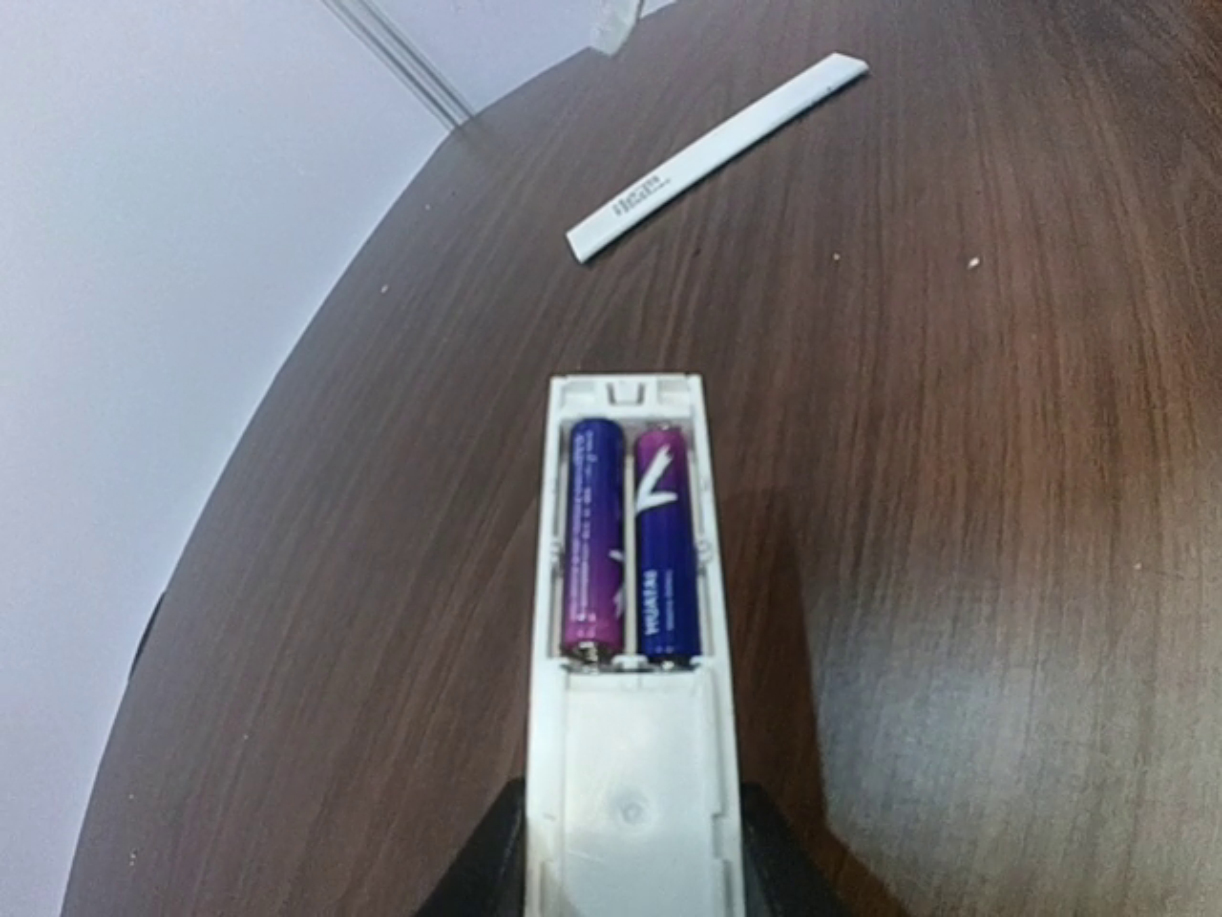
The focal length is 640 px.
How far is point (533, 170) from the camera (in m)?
0.379
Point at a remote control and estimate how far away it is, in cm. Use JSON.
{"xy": [631, 765], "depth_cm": 8.0}
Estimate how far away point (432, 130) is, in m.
0.682
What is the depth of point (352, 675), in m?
0.206
